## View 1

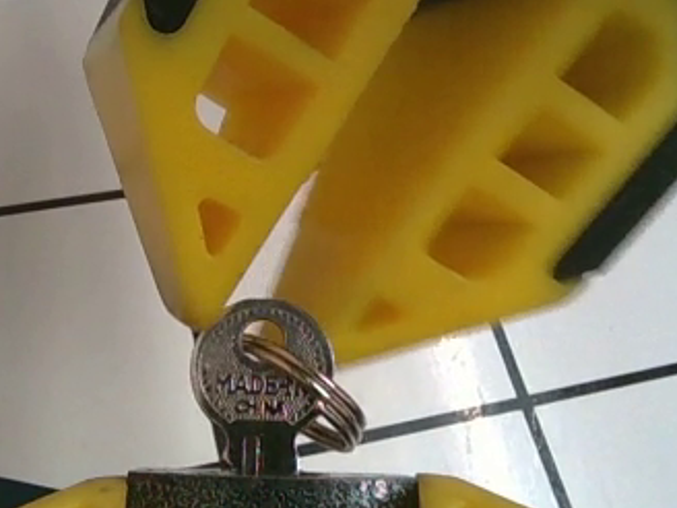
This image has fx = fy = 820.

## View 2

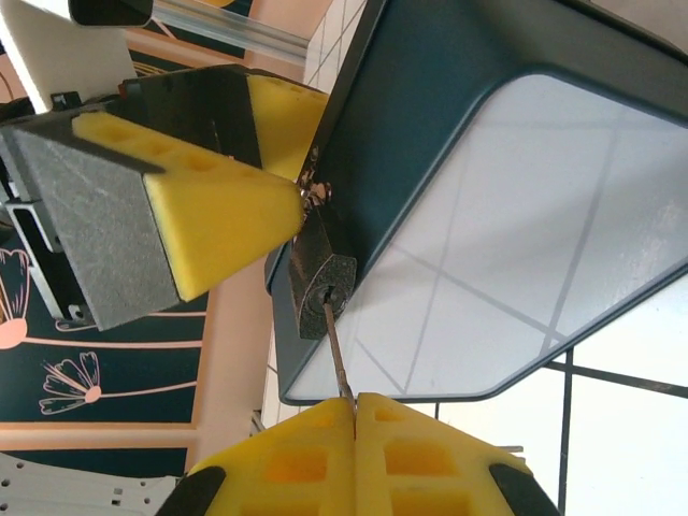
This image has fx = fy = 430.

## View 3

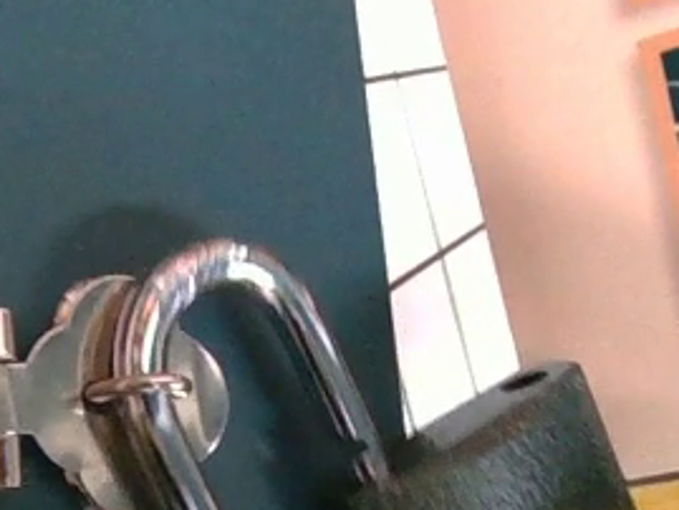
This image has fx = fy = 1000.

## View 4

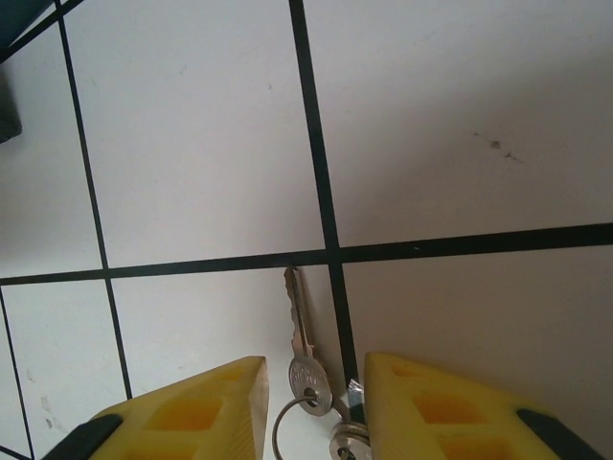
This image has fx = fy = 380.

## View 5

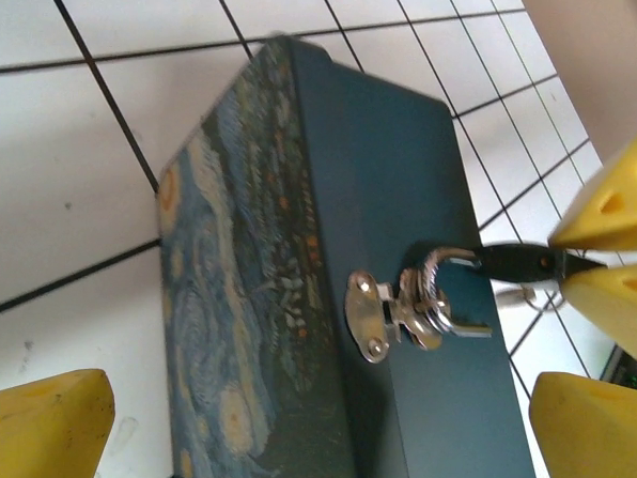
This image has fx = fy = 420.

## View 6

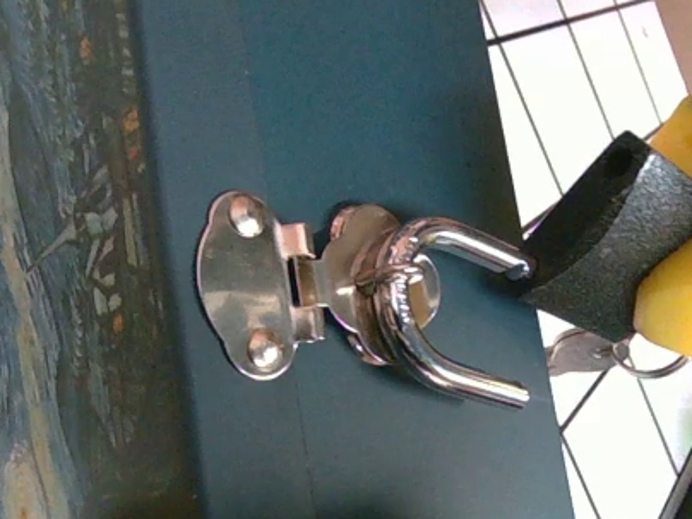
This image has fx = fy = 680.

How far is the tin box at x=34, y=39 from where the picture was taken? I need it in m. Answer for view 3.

Estimated at 0.095 m.

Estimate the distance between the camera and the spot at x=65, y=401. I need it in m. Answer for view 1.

I'd say 0.246 m.

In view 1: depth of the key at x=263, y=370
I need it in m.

0.096 m or so.

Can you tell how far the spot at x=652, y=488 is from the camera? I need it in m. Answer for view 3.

It's 0.152 m away.

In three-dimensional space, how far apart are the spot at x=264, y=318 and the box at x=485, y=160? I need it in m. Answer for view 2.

Around 0.730 m.

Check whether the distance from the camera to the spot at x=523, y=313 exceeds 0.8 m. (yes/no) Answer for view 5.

No

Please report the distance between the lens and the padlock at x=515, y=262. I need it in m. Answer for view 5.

Roughly 0.126 m from the viewpoint.

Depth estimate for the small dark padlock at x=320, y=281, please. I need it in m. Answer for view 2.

Maybe 0.126 m.

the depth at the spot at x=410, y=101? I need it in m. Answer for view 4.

0.081 m from the camera.

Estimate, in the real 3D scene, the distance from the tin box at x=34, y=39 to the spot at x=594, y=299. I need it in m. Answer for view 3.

Roughly 0.646 m in a straight line.

